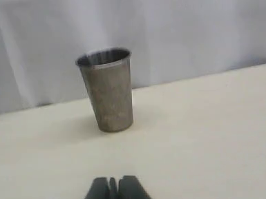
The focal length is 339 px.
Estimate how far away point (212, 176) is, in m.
0.42
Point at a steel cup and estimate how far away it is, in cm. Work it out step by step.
Position in the image: (107, 89)
Opposite edges: (101, 51), (119, 131)
Size in the image = √((119 − 101)² + (131 − 51)²) = 82 px
Actual size ≈ 13.3 cm
Depth = focal length × actual size / size in the image = 339 × 13.3 / 82 = 55.0 cm
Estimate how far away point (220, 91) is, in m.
0.62
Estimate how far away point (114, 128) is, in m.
0.54
